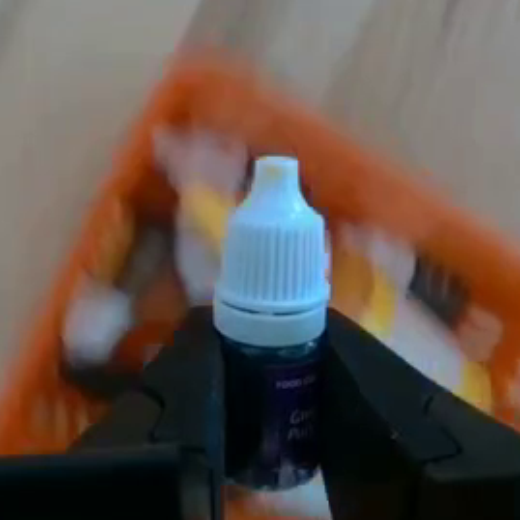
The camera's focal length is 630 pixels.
[request] What is the longest dimension of the white cap in cm?
[reply] 3 cm
[request] Quick one: depth of the white cap in cm?
[reply] 8 cm
[request] Determine whether the white cap is wider than 2.9 cm. (yes/no)
[reply] no
